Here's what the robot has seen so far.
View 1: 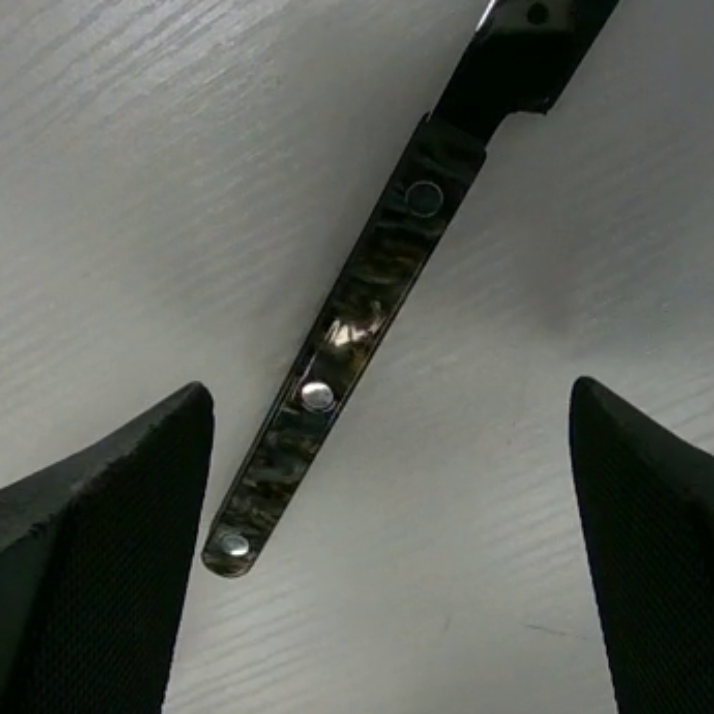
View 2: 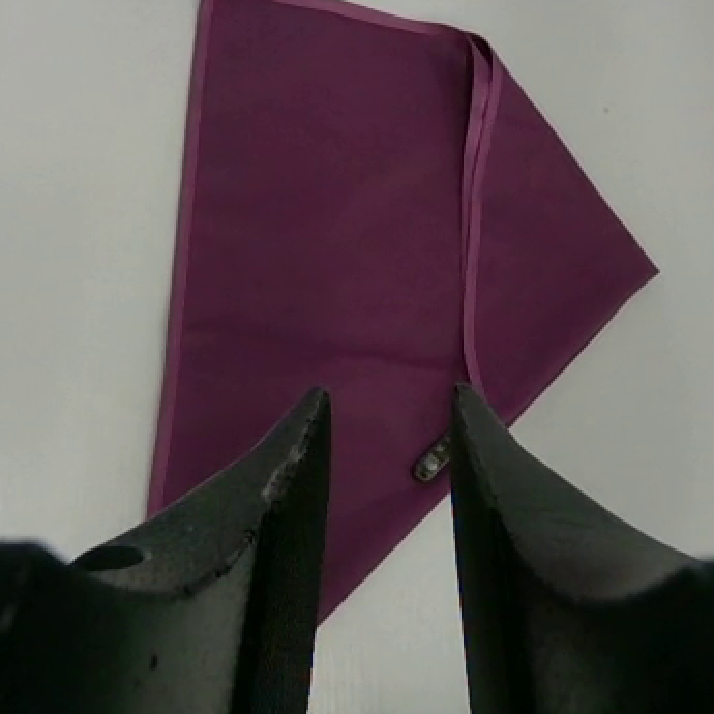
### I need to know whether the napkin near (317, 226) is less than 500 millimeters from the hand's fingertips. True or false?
true

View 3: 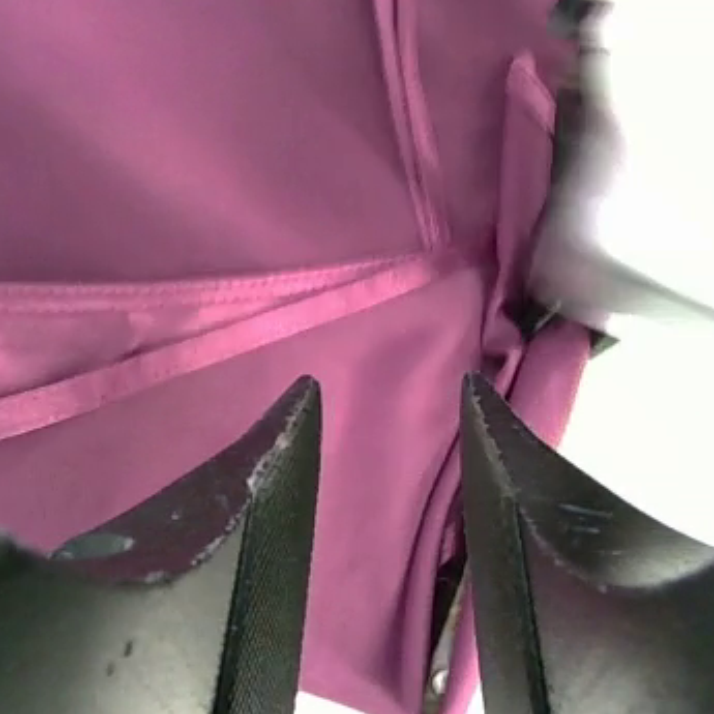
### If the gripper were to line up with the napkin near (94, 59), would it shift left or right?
The napkin near (94, 59)? left.

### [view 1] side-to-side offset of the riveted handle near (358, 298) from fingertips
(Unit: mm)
Something like 4 millimeters left.

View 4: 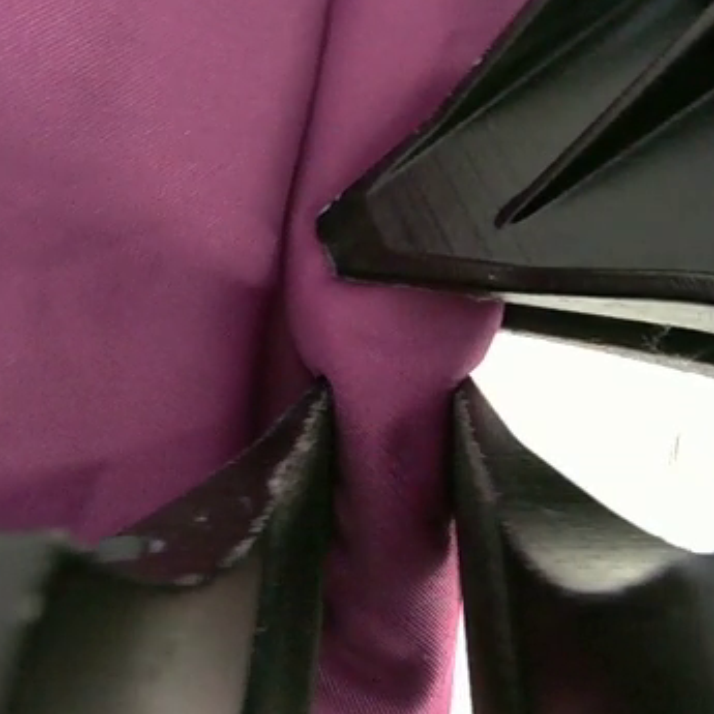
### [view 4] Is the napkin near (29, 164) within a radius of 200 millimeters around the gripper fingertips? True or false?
true

